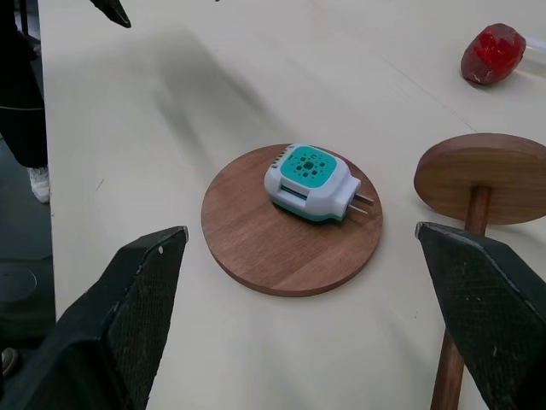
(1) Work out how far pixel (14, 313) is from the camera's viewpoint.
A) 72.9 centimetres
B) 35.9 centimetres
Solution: B
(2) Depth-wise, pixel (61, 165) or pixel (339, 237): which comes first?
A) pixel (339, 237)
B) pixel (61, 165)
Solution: A
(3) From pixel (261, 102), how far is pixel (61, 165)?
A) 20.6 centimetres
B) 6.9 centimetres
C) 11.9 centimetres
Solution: A
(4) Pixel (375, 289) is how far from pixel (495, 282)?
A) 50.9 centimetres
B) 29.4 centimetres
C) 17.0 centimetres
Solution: C
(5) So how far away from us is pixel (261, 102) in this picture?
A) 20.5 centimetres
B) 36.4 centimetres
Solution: B
